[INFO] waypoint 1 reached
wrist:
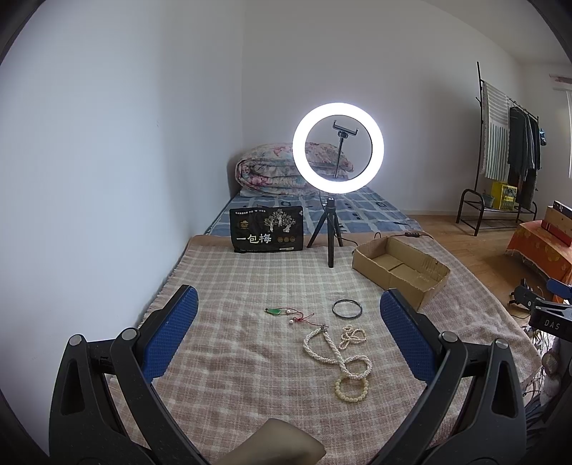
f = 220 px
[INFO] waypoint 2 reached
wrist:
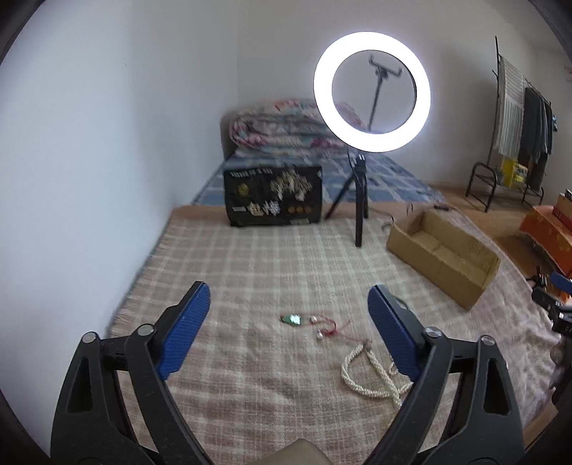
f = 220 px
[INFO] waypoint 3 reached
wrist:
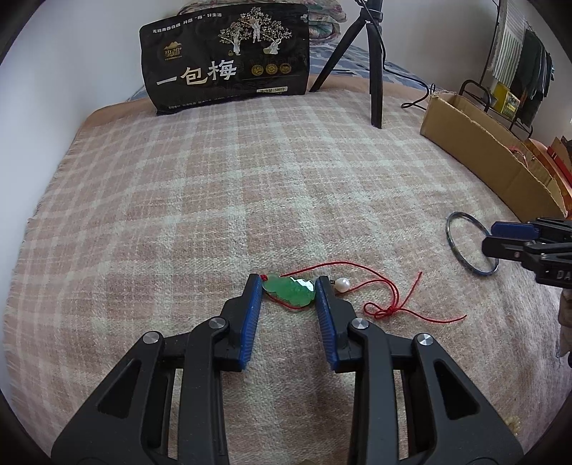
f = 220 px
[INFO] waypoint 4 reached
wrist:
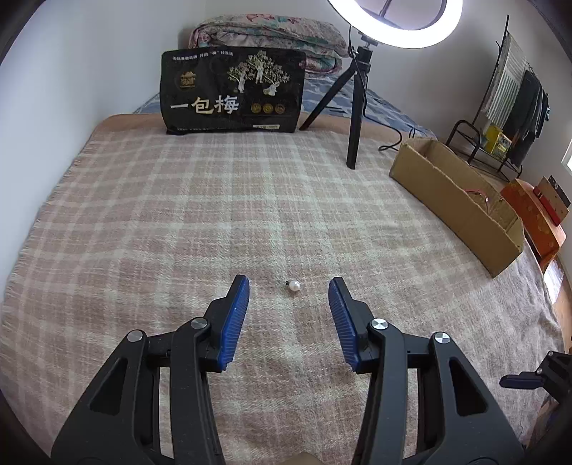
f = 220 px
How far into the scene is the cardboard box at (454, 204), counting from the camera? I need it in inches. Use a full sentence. The cardboard box at (454, 204) has a depth from the camera of 9.6 inches.
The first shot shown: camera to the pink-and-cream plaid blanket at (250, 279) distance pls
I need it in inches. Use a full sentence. The camera is separated from the pink-and-cream plaid blanket at (250, 279) by 22.9 inches.
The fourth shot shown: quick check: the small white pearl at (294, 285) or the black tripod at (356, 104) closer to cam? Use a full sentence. Depth-wise, of the small white pearl at (294, 285) and the black tripod at (356, 104), the nearer is the small white pearl.
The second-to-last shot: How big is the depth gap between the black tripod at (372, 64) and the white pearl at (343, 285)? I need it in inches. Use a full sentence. From the viewpoint, the black tripod at (372, 64) is farther than the white pearl at (343, 285) by approximately 3.9 inches.
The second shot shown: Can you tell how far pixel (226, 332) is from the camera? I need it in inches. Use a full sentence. Pixel (226, 332) lies at roughly 11.5 inches from the camera.
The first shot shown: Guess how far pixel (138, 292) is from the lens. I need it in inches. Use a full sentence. Pixel (138, 292) lies at roughly 16.8 inches from the camera.
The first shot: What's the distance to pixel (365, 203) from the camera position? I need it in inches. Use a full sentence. The camera is separated from pixel (365, 203) by 50.9 inches.
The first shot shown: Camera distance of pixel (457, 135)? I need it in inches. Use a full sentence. Pixel (457, 135) is at a depth of 63.0 inches.
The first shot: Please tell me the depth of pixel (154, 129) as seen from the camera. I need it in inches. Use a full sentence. Pixel (154, 129) sits 18.9 inches from the camera.
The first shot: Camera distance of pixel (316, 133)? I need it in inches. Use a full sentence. The camera depth at pixel (316, 133) is 66.2 inches.
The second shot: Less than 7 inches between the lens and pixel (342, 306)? no
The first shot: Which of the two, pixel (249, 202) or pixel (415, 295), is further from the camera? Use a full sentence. From the camera's viewpoint, the farther of pixel (249, 202) and pixel (415, 295) is pixel (249, 202).
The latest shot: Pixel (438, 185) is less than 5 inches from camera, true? no
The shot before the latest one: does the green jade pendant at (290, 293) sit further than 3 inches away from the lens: yes
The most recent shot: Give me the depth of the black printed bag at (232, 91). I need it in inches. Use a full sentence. The black printed bag at (232, 91) is at a depth of 11.5 inches.
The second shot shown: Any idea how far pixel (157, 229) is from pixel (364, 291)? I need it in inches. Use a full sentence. Measured in 3D, the distance from pixel (157, 229) to pixel (364, 291) is 19.5 inches.
